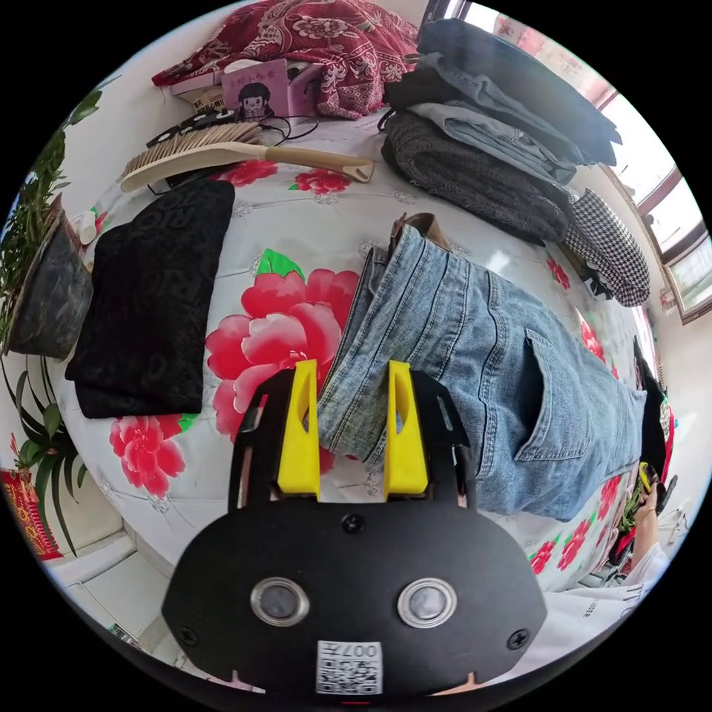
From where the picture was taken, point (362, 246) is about 213 millimeters away.
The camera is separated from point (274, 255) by 197 millimeters.
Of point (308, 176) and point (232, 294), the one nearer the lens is point (232, 294).
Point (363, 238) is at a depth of 216 millimeters.
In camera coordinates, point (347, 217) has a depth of 221 millimeters.
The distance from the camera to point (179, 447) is 146 millimeters.
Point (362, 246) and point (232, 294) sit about 147 millimeters from each other.
